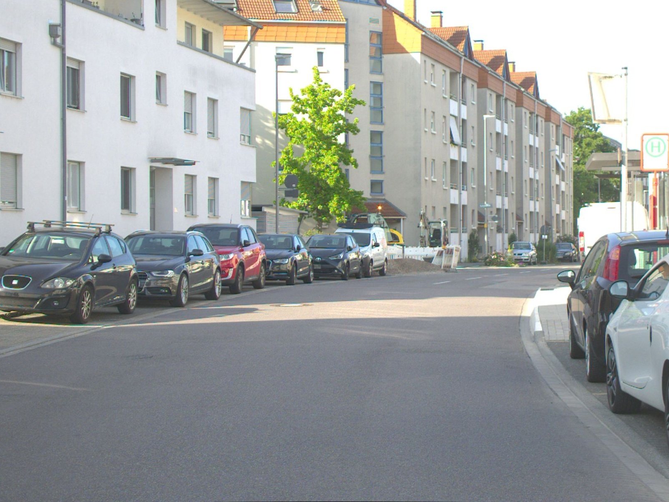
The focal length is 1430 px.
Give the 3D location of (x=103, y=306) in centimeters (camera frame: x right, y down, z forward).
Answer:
(-366, 87, 2275)

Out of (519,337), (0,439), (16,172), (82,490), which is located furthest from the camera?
(16,172)

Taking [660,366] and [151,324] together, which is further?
[151,324]

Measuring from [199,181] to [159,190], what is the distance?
3.93 metres

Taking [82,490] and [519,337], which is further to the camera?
[519,337]

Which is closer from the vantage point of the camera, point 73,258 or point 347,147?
point 73,258

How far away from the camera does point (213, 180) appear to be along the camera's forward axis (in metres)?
48.7

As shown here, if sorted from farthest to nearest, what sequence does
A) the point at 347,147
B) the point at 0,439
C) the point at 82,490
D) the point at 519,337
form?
the point at 347,147 → the point at 519,337 → the point at 0,439 → the point at 82,490

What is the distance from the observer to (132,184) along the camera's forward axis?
137ft

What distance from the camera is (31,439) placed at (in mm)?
10137

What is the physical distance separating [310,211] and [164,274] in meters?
35.8

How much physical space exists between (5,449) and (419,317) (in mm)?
14081

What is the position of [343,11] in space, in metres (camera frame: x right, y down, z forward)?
(0.49, -12.83, 77.33)

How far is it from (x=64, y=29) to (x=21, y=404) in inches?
1029

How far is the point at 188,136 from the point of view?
153 ft

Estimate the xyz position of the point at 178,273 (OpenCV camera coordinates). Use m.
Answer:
(-2.94, 0.42, 26.91)

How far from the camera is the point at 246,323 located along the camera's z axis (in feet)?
71.4

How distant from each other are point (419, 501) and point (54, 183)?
29875mm

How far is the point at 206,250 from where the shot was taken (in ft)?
92.8

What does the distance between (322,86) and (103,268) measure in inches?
1995

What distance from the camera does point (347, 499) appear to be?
802 centimetres

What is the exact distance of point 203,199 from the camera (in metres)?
48.3

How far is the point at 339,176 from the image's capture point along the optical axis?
7096 cm
